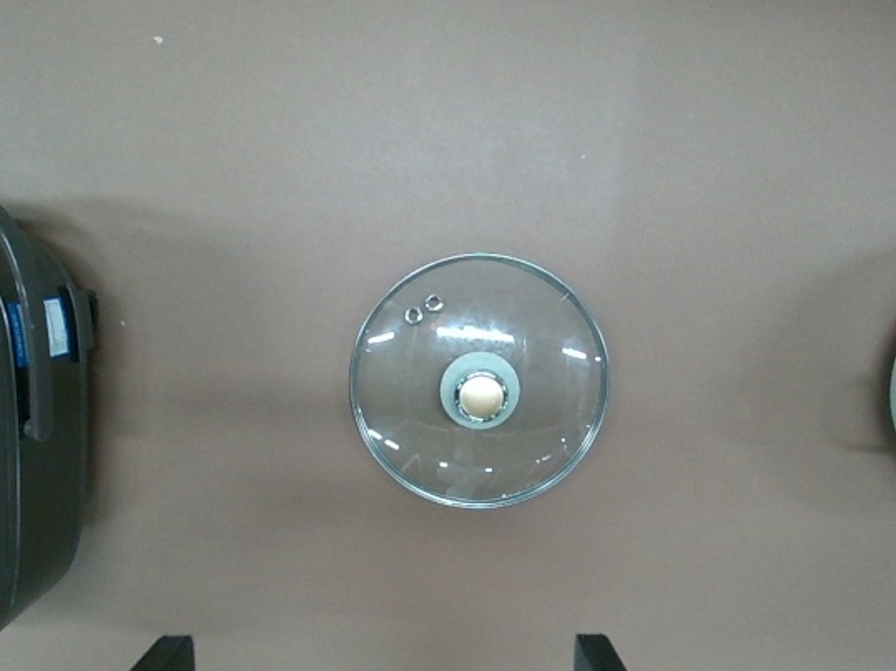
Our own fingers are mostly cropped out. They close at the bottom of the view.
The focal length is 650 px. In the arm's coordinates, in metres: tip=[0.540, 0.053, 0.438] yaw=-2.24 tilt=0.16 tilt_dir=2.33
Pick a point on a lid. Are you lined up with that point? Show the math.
Lid: pixel (479, 357)
Where the gripper would land: (426, 357)
Gap right in the picture ≈ 0.047 m
Gap up in the picture ≈ 0.002 m
Picture right, in the arm's axes = (cos(yaw), sin(yaw)) = (cos(-2.24), sin(-2.24)) = (-0.620, -0.784)
Picture up, in the arm's axes = (-sin(yaw), cos(yaw)) = (0.784, -0.620)
Move = gap right · picture right + gap up · picture up = 0.047 · (-0.620, -0.784) + 0.002 · (0.784, -0.620) = (-0.028, -0.038) m
Goal = tip + move = (0.540, 0.053) + (-0.028, -0.038) = (0.512, 0.015) m
Distance to move = √((-0.028)² + (-0.038)²) = 0.047 m
Lined up (within 0.02 m)? 0.047 ≥ 0.02, so no
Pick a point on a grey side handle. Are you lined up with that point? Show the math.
Grey side handle: pixel (17, 248)
Where the gripper would land: (426, 357)
Gap right in the picture ≈ -0.283 m
Gap up in the picture ≈ 0.105 m
Picture right, in the arm's axes = (cos(yaw), sin(yaw)) = (cos(-2.24), sin(-2.24)) = (-0.620, -0.784)
Picture up, in the arm's axes = (-sin(yaw), cos(yaw)) = (0.784, -0.620)
Move = gap right · picture right + gap up · picture up = -0.283 · (-0.620, -0.784) + 0.105 · (0.784, -0.620) = (0.258, 0.157) m
Goal = tip + move = (0.540, 0.053) + (0.258, 0.157) = (0.798, 0.210) m
Distance to move = √(0.258² + 0.157²) = 0.302 m
Lined up (within 0.02 m)? 0.302 ≥ 0.02, so no
